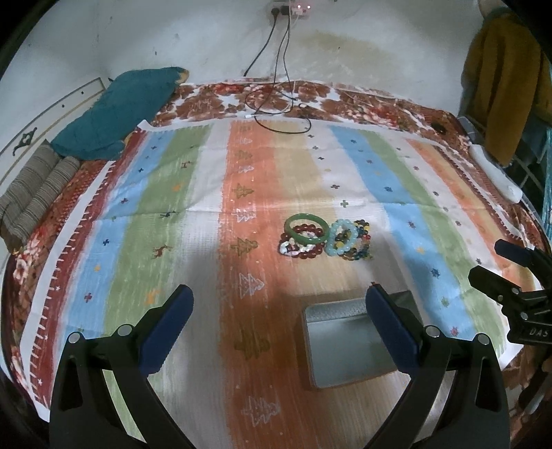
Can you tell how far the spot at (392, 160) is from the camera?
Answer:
About 0.552 m.
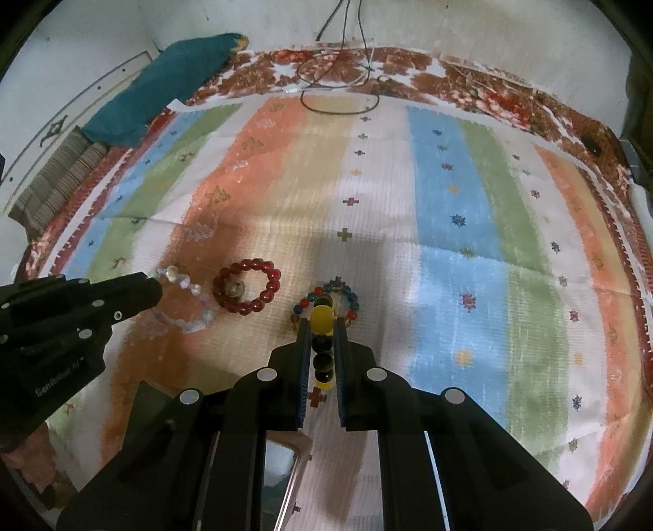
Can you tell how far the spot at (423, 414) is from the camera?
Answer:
About 0.065 m.
